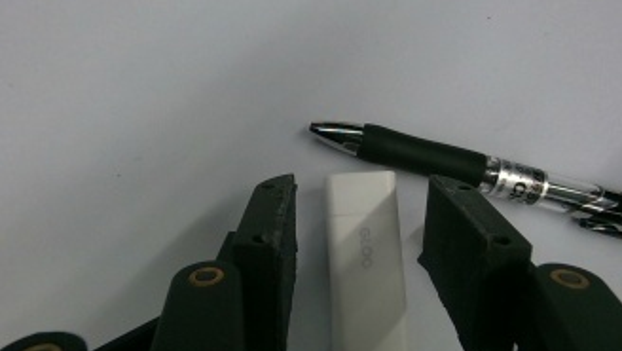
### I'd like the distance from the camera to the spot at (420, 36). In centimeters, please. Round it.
roughly 14 centimeters

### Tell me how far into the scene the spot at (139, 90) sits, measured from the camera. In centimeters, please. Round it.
roughly 14 centimeters

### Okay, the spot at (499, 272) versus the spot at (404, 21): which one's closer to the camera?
the spot at (499, 272)

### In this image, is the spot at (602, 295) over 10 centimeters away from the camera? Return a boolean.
false

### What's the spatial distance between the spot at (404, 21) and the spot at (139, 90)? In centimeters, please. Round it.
roughly 9 centimeters

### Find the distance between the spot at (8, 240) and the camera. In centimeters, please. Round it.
roughly 13 centimeters

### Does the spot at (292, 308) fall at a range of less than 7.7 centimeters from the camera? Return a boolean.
false

